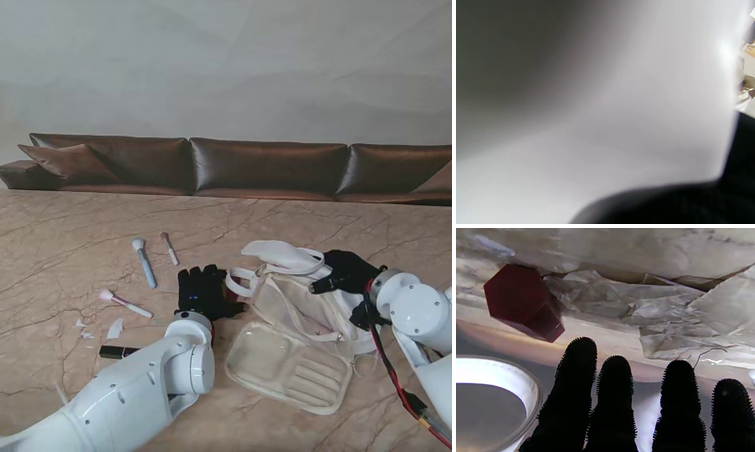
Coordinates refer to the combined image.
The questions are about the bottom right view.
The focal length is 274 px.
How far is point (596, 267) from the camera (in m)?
0.085
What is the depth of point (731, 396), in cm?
11.2
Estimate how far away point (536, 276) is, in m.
0.100
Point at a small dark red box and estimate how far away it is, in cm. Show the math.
Pixel: (524, 303)
Edge pixels: (514, 327), (541, 275)
Size in pixels = sqrt((541 - 514)**2 + (327 - 275)**2) = 59 px
Actual size ~ 2.1 cm
Distance = focal length * actual size / size in pixels = 274 * 2.1 / 59 = 9.8 cm
